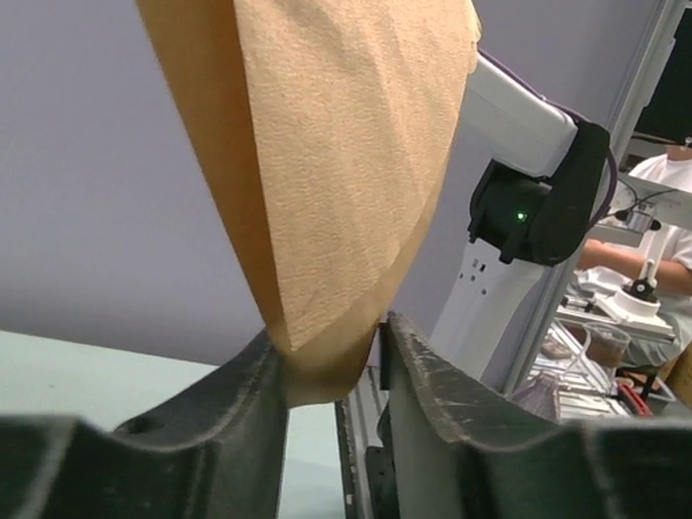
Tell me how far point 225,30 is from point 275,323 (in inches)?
2.30

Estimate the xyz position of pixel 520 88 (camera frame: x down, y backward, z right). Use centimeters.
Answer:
(-13.2, -40.8, 13.5)

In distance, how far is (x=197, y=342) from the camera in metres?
0.861

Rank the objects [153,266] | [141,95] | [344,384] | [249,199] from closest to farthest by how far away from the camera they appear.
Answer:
1. [249,199]
2. [344,384]
3. [141,95]
4. [153,266]

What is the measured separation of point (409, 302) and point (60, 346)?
1.750 feet

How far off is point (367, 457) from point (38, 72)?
0.671 m

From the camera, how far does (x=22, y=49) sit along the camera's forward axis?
692 millimetres

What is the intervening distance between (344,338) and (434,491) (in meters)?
0.068

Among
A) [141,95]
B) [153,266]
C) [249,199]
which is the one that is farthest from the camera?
[153,266]

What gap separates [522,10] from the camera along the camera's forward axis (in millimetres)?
730

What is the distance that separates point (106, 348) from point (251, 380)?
2.528ft

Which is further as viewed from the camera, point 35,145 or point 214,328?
point 214,328

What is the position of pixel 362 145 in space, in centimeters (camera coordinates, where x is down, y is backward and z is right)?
(-2.5, -11.6, 0.3)

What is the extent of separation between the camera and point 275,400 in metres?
0.095

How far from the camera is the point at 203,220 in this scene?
2.603 ft

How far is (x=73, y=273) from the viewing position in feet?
2.635

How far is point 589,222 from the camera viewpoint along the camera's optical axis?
479 mm

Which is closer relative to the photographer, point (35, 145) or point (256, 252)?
point (256, 252)

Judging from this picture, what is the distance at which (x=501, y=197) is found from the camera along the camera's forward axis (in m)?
0.477

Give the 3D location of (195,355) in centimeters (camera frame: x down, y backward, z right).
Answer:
(15.8, -86.8, -24.8)

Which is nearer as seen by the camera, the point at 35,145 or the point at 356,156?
the point at 356,156

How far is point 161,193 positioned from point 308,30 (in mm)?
728

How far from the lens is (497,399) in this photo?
0.286ft
